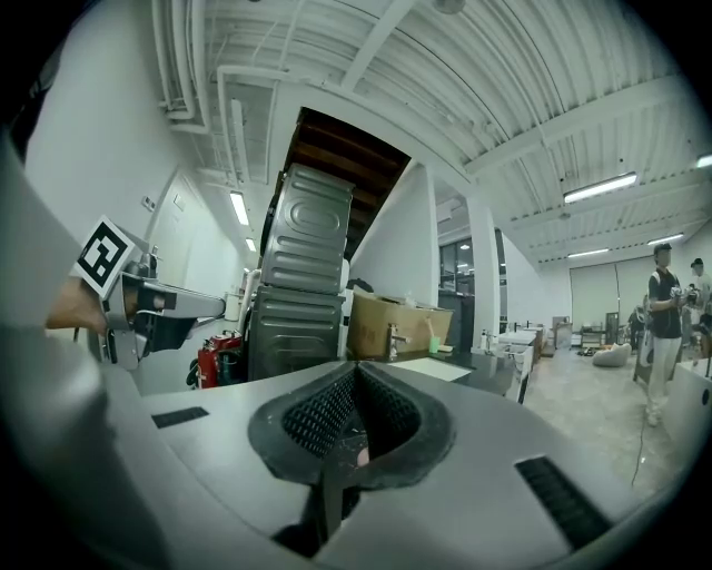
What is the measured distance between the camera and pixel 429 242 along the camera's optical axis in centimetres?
148.3

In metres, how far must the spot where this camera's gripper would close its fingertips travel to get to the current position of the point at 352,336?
1.213

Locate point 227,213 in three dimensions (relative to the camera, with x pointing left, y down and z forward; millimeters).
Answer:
(2949, -1518, 3133)

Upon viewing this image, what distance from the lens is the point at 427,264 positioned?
147.3 cm

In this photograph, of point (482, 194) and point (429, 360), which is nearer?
point (429, 360)

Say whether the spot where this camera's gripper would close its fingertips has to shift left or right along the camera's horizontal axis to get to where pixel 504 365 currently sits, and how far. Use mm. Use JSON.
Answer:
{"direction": "right", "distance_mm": 705}

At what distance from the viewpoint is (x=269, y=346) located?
2.735ft

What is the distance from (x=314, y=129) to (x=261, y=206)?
201.2cm

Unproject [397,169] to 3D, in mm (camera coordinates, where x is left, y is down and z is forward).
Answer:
(-496, -1338, 1805)

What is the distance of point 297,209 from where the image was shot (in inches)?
38.65

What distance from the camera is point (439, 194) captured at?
9.238 ft

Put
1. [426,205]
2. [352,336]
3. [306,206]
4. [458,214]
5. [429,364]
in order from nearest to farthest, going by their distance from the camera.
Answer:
[429,364] < [306,206] < [352,336] < [426,205] < [458,214]

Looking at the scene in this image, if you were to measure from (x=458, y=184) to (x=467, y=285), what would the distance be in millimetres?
2806

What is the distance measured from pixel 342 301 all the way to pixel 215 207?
3512 mm

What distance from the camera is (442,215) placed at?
3447 millimetres

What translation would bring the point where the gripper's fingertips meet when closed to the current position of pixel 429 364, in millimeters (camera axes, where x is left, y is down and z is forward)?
(-375, 374, 650)

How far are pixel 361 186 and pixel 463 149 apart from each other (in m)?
1.351

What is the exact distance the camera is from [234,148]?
1.447 metres

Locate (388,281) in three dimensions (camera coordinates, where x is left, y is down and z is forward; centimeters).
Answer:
(-37.3, 1.5, 194.2)

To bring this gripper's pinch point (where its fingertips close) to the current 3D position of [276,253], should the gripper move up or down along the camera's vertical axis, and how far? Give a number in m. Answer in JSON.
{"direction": "up", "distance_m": 0.205}

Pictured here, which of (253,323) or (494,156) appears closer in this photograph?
(253,323)

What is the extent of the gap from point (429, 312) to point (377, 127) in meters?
1.672

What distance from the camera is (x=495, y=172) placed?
163.4cm

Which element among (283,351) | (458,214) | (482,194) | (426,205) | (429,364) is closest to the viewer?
(429,364)

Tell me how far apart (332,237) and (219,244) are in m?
3.573

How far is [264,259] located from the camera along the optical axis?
0.869 meters

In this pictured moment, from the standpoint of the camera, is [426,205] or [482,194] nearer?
[426,205]
